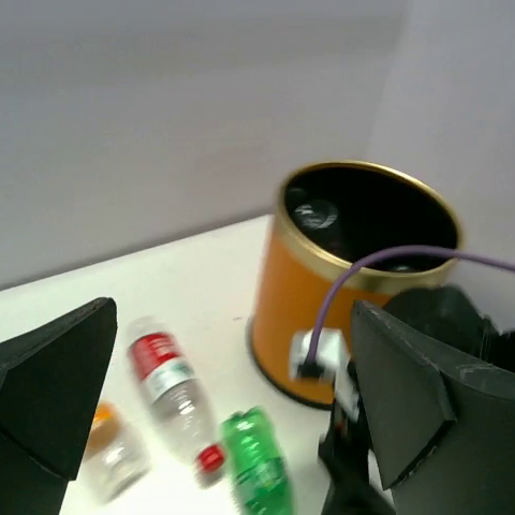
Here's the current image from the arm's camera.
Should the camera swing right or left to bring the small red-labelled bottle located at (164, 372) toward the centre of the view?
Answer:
Left
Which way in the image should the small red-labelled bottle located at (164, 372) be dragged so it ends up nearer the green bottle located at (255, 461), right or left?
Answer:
Right
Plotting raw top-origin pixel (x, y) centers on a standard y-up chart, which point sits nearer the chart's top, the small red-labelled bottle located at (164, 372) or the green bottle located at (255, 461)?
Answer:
The green bottle
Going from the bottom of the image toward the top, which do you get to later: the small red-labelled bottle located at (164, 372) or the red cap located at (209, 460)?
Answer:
The small red-labelled bottle
